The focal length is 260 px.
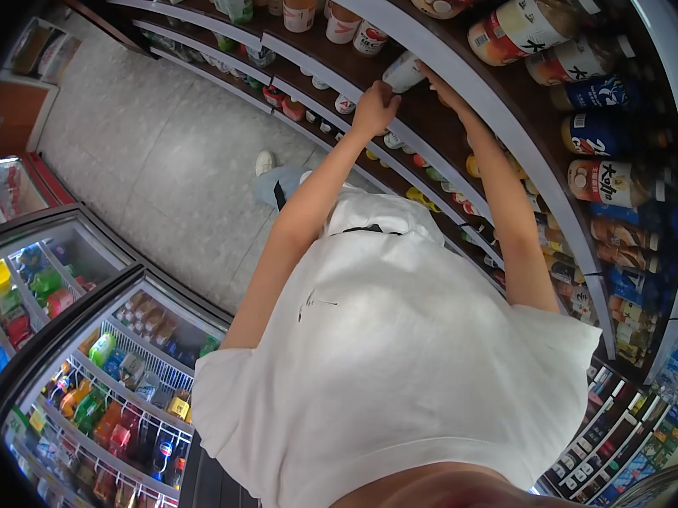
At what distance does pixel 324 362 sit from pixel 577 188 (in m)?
0.435

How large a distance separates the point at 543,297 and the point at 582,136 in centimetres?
25.1

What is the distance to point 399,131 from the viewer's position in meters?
0.551

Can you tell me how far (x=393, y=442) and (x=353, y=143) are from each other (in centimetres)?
39.9

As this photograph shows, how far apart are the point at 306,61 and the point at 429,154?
362mm

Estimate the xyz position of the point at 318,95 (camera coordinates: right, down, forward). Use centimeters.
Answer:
(-7.5, -50.6, 72.7)

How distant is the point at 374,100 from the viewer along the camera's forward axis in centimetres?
39.7

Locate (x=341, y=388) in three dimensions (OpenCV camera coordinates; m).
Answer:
(0.001, 0.104, 0.183)

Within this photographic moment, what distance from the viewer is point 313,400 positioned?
0.175 meters

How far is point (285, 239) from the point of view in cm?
33.5

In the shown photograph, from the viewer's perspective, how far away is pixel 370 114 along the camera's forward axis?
1.304ft

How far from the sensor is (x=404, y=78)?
1.351 ft

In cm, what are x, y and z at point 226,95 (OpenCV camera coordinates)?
(-57.5, -78.2, 103.5)

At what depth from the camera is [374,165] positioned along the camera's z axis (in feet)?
3.513

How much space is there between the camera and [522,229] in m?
0.293

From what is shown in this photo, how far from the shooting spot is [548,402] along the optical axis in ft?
0.447

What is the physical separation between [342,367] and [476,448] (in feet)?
0.411

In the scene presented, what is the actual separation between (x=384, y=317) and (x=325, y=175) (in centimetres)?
23.2
